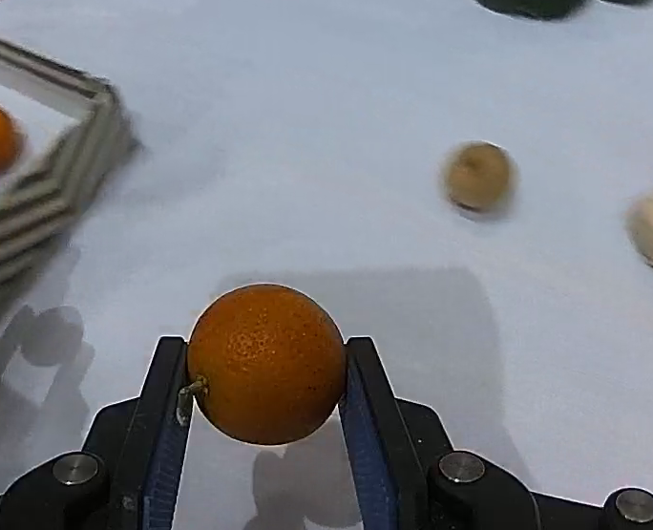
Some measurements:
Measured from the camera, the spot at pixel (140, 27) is 28.4 cm away.
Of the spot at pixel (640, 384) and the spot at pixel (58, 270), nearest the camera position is the spot at pixel (640, 384).
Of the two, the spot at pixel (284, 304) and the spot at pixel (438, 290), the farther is the spot at pixel (438, 290).
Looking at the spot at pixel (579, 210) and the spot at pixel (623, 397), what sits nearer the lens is the spot at pixel (623, 397).
